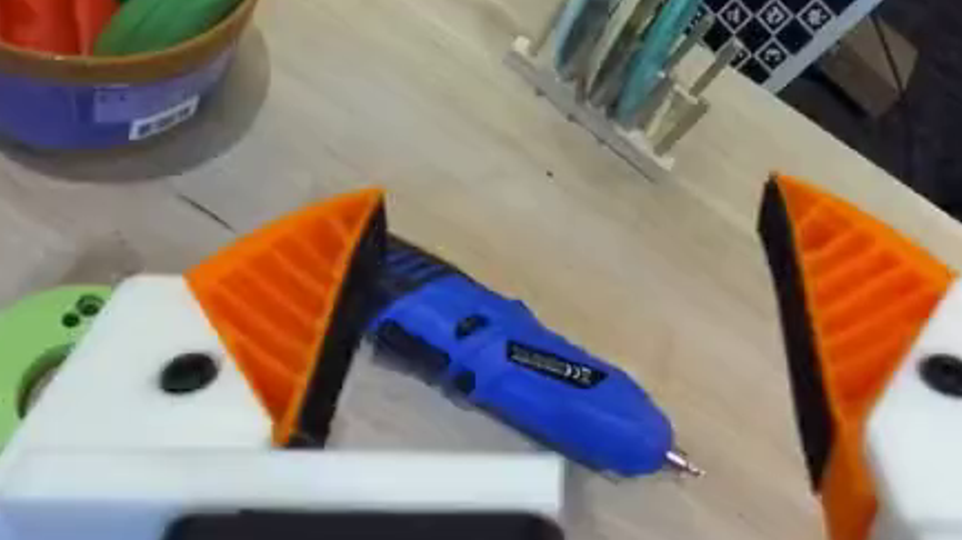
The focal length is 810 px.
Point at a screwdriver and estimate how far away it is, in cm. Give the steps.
Location: (465, 334)
Opposite edges: (508, 424), (556, 336)
Apparent size = √((556 - 508)² + (424 - 336)²) = 100 px
Actual size ≈ 4.6 cm
Distance from the camera = focal length · actual size / apparent size = 810 · 4.6 / 100 = 37.3 cm
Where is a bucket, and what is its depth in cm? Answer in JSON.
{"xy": [61, 101], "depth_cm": 31.4}
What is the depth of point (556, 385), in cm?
37.3
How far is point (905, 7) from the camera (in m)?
2.503
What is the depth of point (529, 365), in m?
0.372
